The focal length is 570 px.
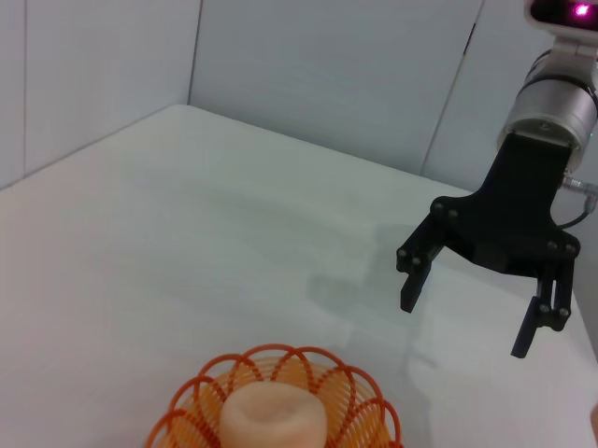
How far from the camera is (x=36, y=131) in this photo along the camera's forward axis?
0.571 metres

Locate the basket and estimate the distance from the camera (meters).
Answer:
(187,403), 0.323 meters

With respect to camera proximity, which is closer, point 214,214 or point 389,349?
point 389,349

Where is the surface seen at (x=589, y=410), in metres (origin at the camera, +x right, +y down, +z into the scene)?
(0.245, 0.153, 0.476)

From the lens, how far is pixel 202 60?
87.6 centimetres

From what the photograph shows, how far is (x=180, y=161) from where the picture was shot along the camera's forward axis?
0.707 meters

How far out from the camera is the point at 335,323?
1.623 ft

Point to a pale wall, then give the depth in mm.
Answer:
(327, 65), 840 mm

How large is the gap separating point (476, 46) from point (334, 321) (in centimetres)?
49.2

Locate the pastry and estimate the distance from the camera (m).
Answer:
[270, 419], 0.312 m

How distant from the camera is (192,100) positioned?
90.7 centimetres

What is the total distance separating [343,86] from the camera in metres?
0.847

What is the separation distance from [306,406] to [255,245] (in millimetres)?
266

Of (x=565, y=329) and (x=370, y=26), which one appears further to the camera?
(x=370, y=26)

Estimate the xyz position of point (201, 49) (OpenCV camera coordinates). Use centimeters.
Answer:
(-13.9, -26.9, 87.0)

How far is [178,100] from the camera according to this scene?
2.880 feet

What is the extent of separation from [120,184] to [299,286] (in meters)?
0.236

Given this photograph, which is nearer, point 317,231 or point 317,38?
point 317,231

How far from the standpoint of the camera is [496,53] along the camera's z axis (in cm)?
78.7

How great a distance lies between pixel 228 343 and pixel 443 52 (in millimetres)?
556
